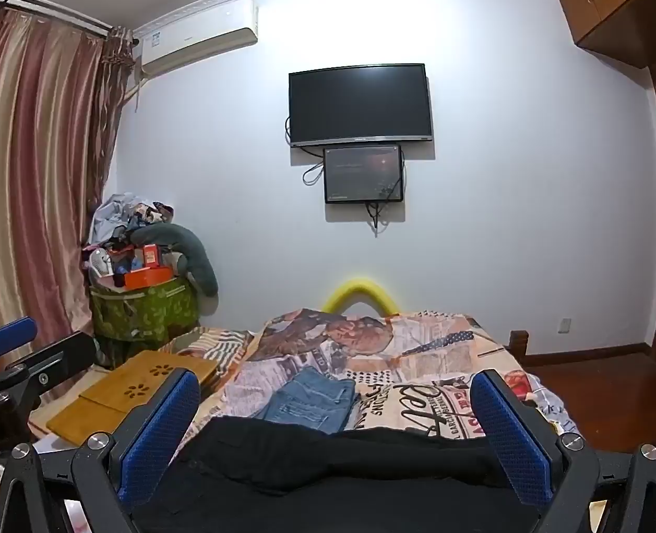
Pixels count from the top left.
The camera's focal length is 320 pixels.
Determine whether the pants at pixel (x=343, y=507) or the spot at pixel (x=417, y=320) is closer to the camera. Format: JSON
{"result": "pants at pixel (x=343, y=507)"}
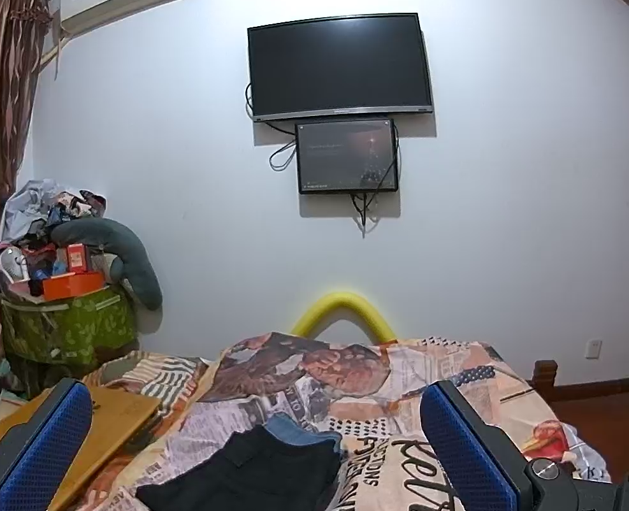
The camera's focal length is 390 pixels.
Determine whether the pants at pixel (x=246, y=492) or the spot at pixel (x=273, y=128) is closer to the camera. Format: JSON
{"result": "pants at pixel (x=246, y=492)"}
